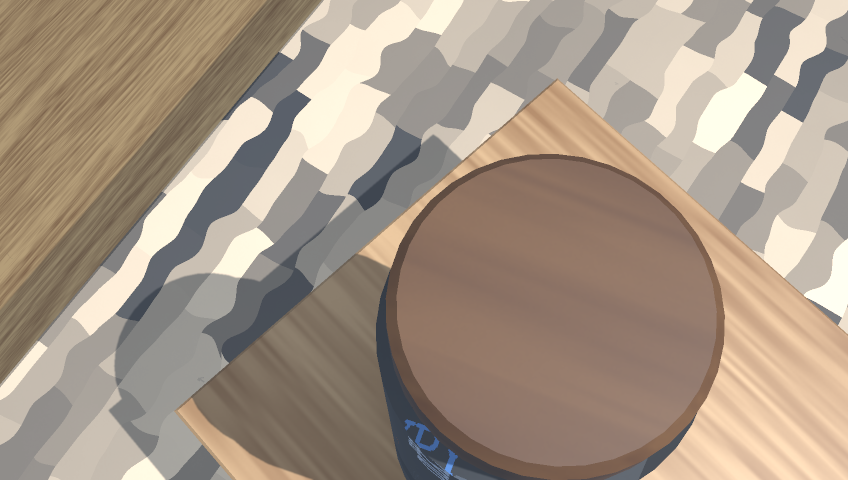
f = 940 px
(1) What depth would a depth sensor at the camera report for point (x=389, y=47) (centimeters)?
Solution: approximately 47.2 centimeters
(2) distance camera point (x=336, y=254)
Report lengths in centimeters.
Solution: approximately 43.3 centimeters
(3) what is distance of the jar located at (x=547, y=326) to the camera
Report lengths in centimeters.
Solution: approximately 16.4 centimeters
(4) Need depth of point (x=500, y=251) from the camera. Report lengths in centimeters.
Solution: approximately 16.9 centimeters
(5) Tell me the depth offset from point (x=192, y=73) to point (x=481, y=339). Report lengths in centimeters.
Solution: approximately -121.6 centimeters
